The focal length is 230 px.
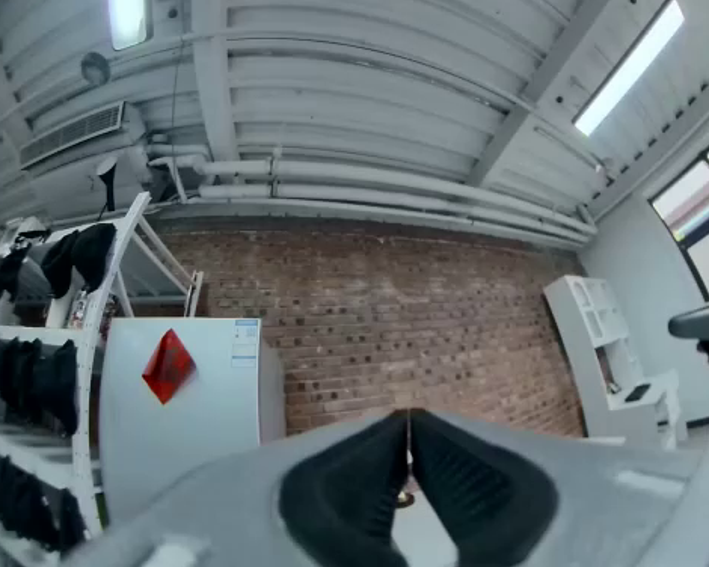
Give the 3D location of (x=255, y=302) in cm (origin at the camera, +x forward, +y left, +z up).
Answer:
(129.2, 56.8, -10.3)

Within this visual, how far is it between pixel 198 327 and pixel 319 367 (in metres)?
0.70

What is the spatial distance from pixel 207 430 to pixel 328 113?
168.1cm

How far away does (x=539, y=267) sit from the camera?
1774 mm

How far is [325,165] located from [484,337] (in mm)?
1501

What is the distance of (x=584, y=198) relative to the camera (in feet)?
5.67

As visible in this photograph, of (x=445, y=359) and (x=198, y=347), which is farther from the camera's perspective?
(x=445, y=359)

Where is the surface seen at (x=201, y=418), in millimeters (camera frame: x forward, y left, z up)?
(488, 401, -329)

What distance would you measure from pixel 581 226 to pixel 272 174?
2.79m

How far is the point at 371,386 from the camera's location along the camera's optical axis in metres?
1.14

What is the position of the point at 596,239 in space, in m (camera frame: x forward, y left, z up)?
(1.767, -2.823, 0.595)

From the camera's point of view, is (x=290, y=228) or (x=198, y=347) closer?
(x=198, y=347)

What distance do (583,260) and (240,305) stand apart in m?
3.55

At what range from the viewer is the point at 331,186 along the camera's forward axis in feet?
4.81

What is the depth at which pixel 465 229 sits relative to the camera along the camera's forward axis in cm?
182.1

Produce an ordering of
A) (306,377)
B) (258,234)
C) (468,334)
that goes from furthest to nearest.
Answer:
(258,234) > (468,334) > (306,377)

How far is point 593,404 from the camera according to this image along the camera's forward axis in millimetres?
983

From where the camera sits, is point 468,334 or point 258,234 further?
point 258,234

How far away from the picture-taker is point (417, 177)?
4.438 ft

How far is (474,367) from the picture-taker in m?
1.24

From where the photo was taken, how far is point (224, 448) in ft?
1.52

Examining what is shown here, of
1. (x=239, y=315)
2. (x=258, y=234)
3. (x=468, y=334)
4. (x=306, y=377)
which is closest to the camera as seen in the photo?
(x=306, y=377)

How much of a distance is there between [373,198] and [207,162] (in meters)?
1.04
